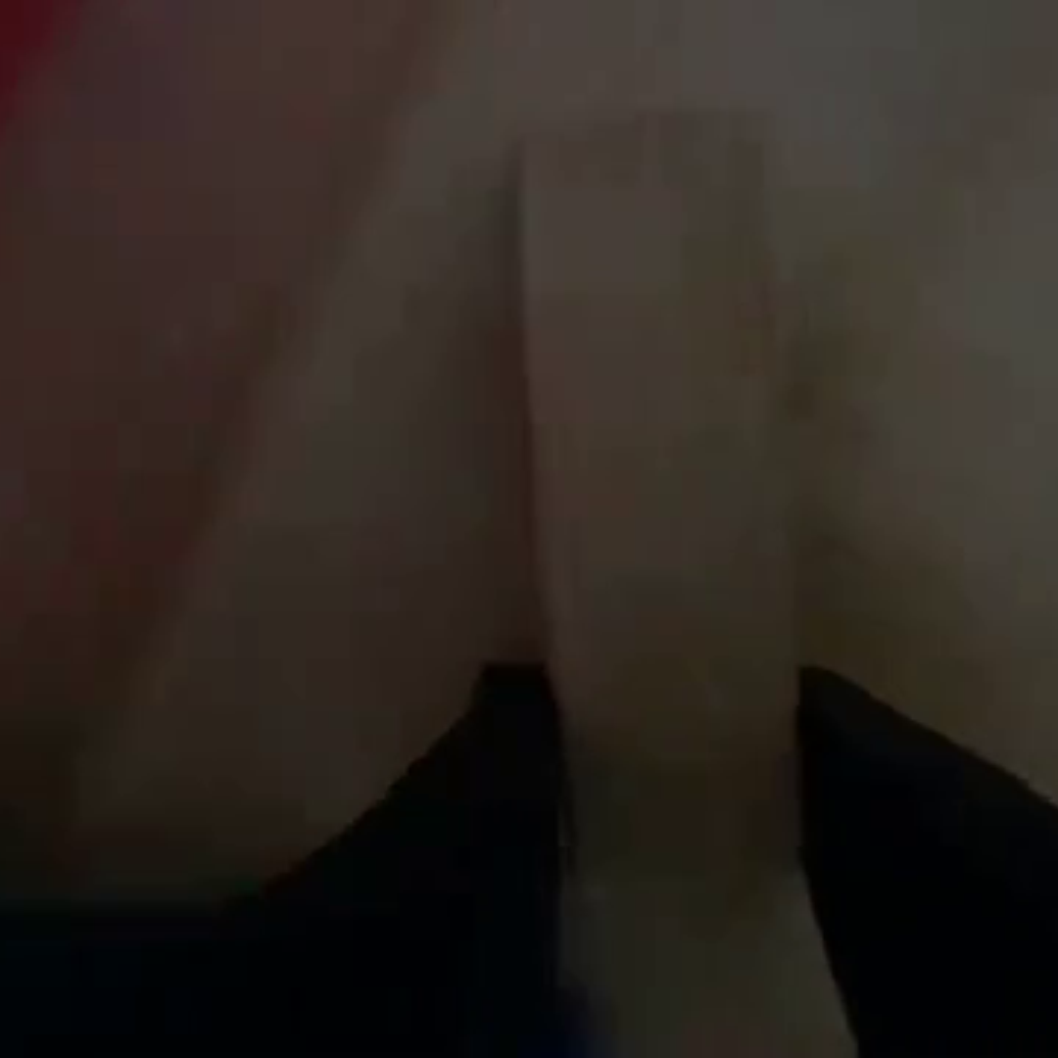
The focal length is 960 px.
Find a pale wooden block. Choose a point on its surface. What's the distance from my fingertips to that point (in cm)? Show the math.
Where the fingertips would meet: at (682, 703), depth ≈ 11.0 cm
Pale wooden block: at (659, 589), depth ≈ 9.8 cm
Ahead = object depth - fingertip depth = 9.8 - 11.0 = -1.2 cm
Right of the fingertips ≈ -0.3 cm
Down from the fingertips ≈ -1.4 cm
Distance = sqrt(ahead^2 + right^2 + down^2) = sqrt((-1.2)^2 + (-0.3)^2 + (-1.4)^2) = 1.9 cm
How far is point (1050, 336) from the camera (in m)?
0.108
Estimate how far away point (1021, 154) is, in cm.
10.5
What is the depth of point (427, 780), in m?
0.073
